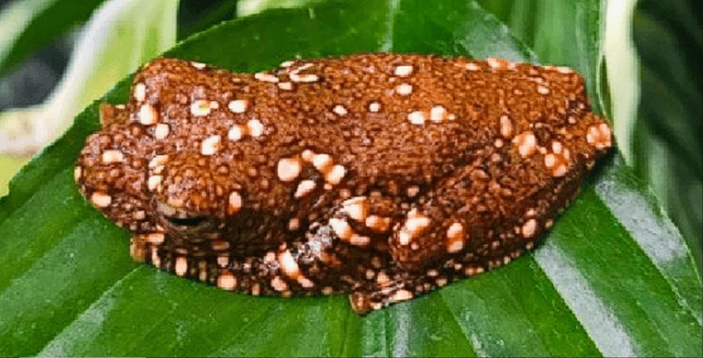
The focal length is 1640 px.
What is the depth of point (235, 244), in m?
0.105
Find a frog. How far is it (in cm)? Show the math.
Location: (343, 171)
Edges: (78, 183), (605, 154)
Span in pixels = sqrt((605 - 78)**2 + (183 - 154)**2) = 528 px
True span ~ 3.4 cm
Distance from the camera = focal length * true span / span in pixels = 1640 * 3.4 / 528 = 10.6 cm
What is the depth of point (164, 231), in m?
0.106
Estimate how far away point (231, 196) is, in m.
0.102
